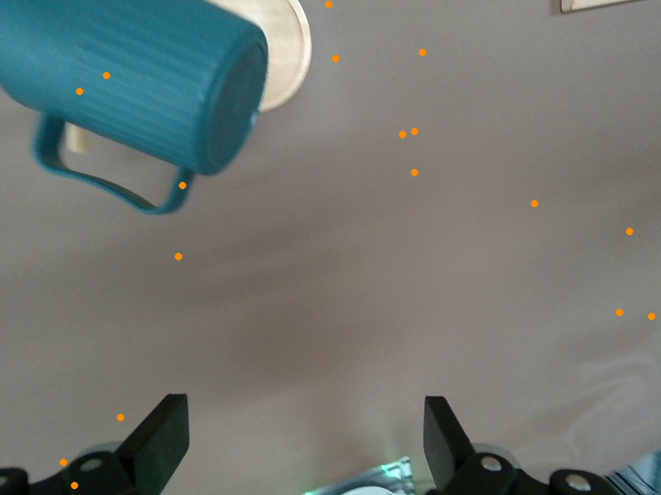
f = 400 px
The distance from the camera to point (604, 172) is 57 centimeters.
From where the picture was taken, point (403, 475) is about 69 centimeters away.
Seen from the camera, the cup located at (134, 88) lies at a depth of 16 centimeters.
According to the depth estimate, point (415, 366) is 61 centimeters from the camera.
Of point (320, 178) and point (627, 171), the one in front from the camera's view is point (320, 178).
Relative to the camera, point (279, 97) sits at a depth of 42 centimeters.
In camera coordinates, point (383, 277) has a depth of 54 centimeters.
